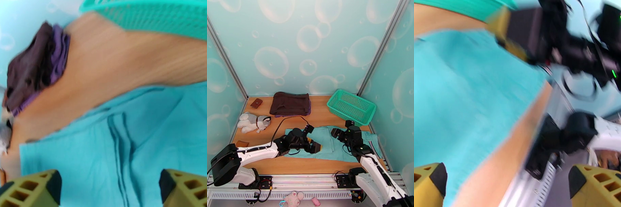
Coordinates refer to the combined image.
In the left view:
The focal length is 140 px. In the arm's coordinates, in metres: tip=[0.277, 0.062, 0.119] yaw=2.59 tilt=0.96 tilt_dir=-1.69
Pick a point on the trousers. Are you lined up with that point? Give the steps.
Trousers: at (161, 136)
Going straight down, the gripper lands at: (152, 167)
Offset right in the picture: about 0.016 m
Offset up in the picture: about 0.038 m
Picture right, in the arm's axes = (cos(yaw), sin(yaw)) = (cos(2.59), sin(2.59)) = (-0.852, 0.524)
Picture up, in the arm's axes = (-sin(yaw), cos(yaw)) = (-0.524, -0.852)
Move = offset right * picture right + offset up * picture up = 0.016 * (-0.852, 0.524) + 0.038 * (-0.524, -0.852) = (-0.034, -0.024) m
New position = tip + move = (0.277, 0.062) + (-0.034, -0.024) = (0.243, 0.038) m
Length of the move = sqrt((-0.034)^2 + (-0.024)^2) = 0.042 m
Lined up (within 0.02 m)? 0.042 >= 0.02, so no
